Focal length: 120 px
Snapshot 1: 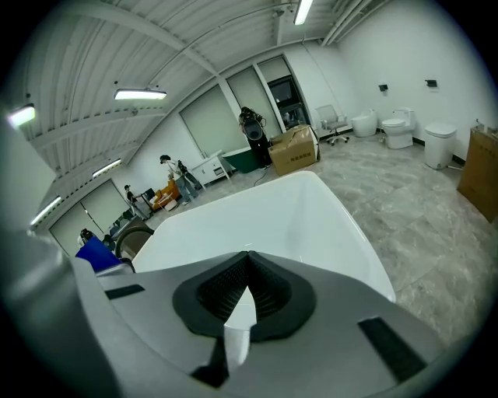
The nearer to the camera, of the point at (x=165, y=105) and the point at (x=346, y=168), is the point at (x=346, y=168).
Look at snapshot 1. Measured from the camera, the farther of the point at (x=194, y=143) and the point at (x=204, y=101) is the point at (x=194, y=143).
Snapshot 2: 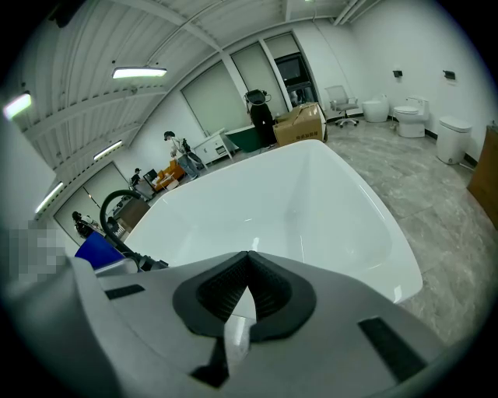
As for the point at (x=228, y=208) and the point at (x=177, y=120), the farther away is the point at (x=177, y=120).
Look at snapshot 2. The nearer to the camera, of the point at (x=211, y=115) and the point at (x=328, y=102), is the point at (x=328, y=102).
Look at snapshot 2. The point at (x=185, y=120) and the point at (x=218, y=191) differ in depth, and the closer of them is the point at (x=218, y=191).
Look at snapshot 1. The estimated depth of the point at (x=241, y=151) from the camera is 2.69 meters.
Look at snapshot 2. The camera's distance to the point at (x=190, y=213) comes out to 1.04 meters.
